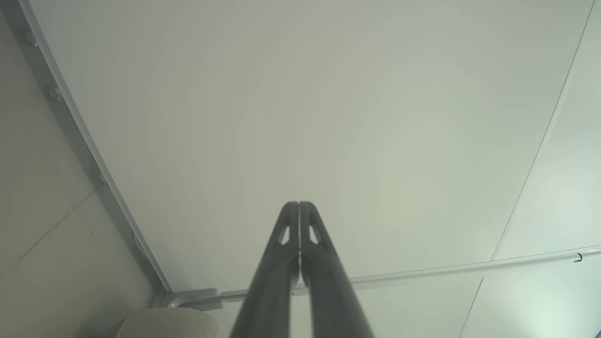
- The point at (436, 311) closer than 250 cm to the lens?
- Yes.
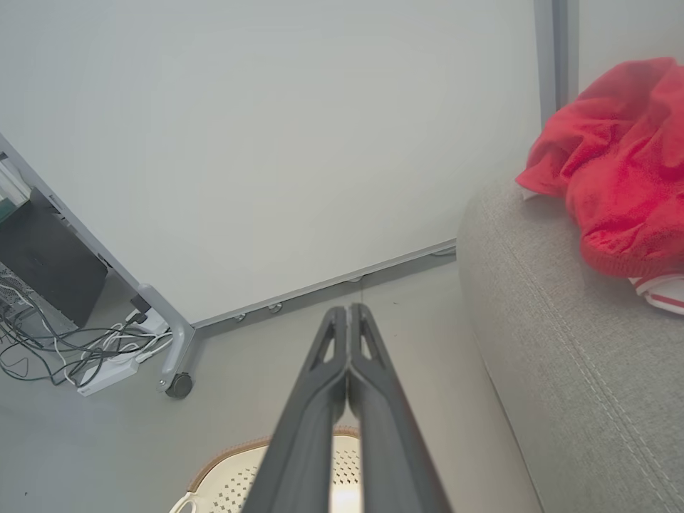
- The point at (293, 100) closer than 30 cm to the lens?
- No.
